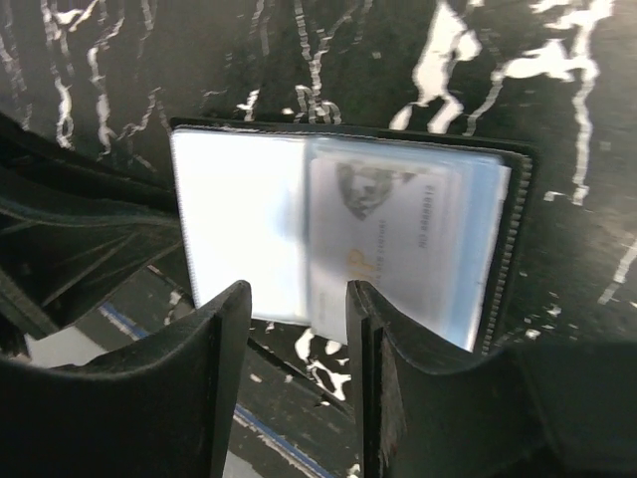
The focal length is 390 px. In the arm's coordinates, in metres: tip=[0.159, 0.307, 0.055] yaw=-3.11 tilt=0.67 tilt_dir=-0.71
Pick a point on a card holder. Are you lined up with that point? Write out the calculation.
Card holder: at (325, 206)
Where the gripper would land if lowered straight down: (330, 258)
Offset right in the image ≈ -0.003 m
Offset up in the image ≈ 0.023 m
Image right, in the arm's axes = (cos(yaw), sin(yaw)) = (cos(-3.11), sin(-3.11)) = (-1.000, -0.032)
Image up, in the arm's axes = (-sin(yaw), cos(yaw)) = (0.032, -1.000)
Move = offset right * image right + offset up * image up = -0.003 * (-1.000, -0.032) + 0.023 * (0.032, -1.000) = (0.004, -0.023) m
New position = tip + move = (0.159, 0.307) + (0.004, -0.023) = (0.163, 0.284) m
Length of the move = sqrt(0.004^2 + (-0.023)^2) = 0.023 m
Lined up (within 0.02 m)? 0.023 >= 0.02, so no
